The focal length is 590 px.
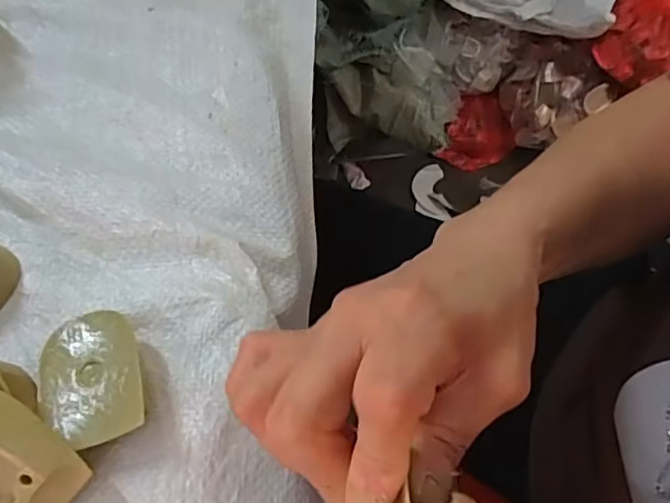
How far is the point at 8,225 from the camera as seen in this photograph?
0.294m

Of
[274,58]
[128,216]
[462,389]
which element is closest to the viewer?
[462,389]

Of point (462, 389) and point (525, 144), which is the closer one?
point (462, 389)

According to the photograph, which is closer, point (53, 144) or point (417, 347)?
point (417, 347)

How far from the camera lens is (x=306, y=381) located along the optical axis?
0.589 feet

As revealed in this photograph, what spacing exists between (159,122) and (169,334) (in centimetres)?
12.3

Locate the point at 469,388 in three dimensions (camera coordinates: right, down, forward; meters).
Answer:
(0.044, 0.044, 0.192)

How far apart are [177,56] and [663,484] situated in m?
0.325

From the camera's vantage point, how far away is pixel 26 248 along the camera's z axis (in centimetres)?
28.9

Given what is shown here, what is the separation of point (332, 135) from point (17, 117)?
27.93 inches

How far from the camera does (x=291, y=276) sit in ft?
0.991

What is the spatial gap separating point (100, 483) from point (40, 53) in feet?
0.805

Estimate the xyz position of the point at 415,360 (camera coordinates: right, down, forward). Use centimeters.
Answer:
(2.2, 3.0, 16.3)

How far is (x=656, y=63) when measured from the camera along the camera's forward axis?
3.231 feet

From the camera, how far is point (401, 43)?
0.958 m

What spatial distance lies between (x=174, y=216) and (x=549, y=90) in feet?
3.035

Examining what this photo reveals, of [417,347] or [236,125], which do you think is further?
[236,125]

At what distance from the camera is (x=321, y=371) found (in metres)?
0.181

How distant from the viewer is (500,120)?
1.159m

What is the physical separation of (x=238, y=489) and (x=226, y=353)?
0.185 ft

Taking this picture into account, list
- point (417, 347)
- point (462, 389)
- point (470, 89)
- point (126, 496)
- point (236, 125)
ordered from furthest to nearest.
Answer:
point (470, 89), point (236, 125), point (126, 496), point (462, 389), point (417, 347)

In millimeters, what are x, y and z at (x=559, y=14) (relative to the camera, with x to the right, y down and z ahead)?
(363, -382, 955)

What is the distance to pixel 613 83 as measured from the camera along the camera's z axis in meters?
1.016
